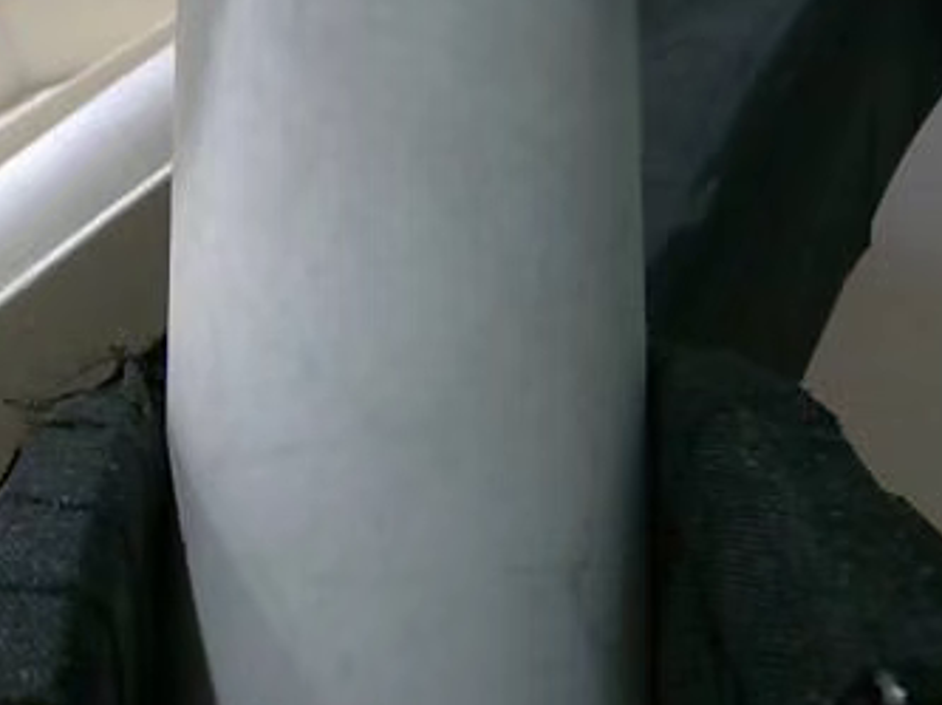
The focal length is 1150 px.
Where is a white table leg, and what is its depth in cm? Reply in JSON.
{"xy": [403, 346], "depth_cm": 7.7}
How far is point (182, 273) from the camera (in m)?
0.087
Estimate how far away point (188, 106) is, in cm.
8.8
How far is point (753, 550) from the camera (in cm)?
6.9
